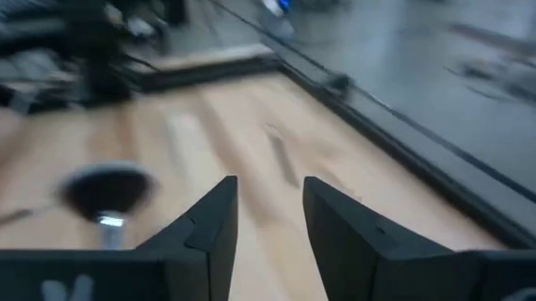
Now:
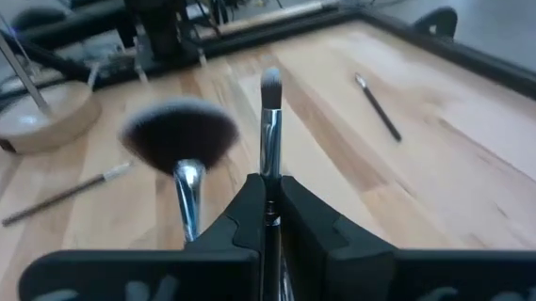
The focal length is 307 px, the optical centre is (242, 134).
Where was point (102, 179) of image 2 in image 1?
[21, 214]
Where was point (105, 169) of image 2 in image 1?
[25, 204]
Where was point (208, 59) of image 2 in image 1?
[142, 94]
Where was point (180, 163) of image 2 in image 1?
[100, 213]
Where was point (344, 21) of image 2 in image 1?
[268, 72]
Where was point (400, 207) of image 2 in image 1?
[286, 243]
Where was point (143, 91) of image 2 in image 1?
[76, 120]
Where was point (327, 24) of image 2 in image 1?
[253, 73]
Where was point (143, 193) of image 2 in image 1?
[67, 227]
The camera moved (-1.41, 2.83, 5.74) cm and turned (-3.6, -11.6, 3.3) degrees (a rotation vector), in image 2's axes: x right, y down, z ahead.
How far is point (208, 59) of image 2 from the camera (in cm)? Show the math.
Match in image 1: (142, 94)
Lens distortion: small
Without the rotation = (142, 94) rotated by (3.6, 11.6, -3.3) degrees = (204, 80)
Disparity in y = 80 - 59 = 21 px
Pixels from centre = 80 - 134 = -54 px
Depth = (focal length * move down - pixels from centre * move ahead) / disparity = (307 * 2.83 - (-54) * 5.74) / 21 = (868.81 - (-309.96)) / 21 = 1178.77 / 21 = 56.1 cm
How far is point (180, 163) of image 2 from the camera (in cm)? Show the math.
Match in image 1: (100, 213)
Lens distortion: small
Without the rotation = (100, 213) rotated by (3.6, 11.6, -3.3) degrees = (175, 194)
Disparity in y = 194 - 163 = 31 px
Pixels from centre = 194 - 134 = 60 px
Depth = (focal length * move down - pixels from centre * move ahead) / disparity = (307 * 2.83 - 60 * 5.74) / 31 = (868.81 - 344.4) / 31 = 524.41 / 31 = 16.9 cm
